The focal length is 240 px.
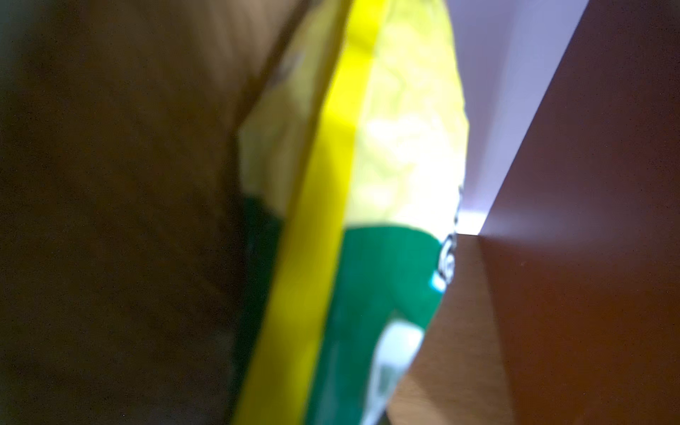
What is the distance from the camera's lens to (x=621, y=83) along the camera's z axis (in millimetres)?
135

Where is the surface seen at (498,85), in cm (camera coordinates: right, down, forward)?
(16.7, -13.7, 25.1)

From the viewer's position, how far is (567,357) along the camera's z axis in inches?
6.21

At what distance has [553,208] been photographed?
182 millimetres

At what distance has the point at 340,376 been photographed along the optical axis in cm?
5.3

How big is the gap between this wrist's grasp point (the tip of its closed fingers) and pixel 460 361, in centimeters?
19.9

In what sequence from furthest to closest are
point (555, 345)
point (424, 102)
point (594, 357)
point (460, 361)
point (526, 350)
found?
point (460, 361)
point (526, 350)
point (555, 345)
point (594, 357)
point (424, 102)

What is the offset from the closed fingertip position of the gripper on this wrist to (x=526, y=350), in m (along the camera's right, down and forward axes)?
(0.156, 0.048, 0.104)

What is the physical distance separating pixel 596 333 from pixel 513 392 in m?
0.107

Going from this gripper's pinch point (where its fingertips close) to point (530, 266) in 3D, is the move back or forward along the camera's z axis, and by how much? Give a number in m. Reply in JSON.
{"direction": "forward", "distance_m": 0.108}

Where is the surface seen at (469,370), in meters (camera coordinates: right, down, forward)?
(0.126, 0.131, 0.230)

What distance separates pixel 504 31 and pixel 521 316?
246 millimetres

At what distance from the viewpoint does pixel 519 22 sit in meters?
0.219

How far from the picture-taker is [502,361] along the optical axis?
0.755 feet

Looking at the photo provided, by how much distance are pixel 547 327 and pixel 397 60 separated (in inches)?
8.45

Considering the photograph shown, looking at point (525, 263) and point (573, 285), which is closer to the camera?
point (573, 285)

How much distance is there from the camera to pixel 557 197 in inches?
7.02

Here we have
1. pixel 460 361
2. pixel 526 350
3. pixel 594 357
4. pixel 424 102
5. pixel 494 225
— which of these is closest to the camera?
pixel 424 102

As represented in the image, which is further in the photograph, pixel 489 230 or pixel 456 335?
pixel 489 230

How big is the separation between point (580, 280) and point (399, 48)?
18.4 centimetres

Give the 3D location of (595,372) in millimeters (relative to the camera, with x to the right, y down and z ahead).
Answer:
(148, 79, 136)

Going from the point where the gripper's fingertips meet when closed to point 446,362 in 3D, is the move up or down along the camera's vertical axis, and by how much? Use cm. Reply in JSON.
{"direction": "down", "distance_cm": 7.7}

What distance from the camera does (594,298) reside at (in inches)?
5.57

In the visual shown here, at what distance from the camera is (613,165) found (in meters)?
0.137

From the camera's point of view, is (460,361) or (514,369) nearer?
(514,369)

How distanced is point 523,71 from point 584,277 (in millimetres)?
199

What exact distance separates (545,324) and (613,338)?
5.3 centimetres
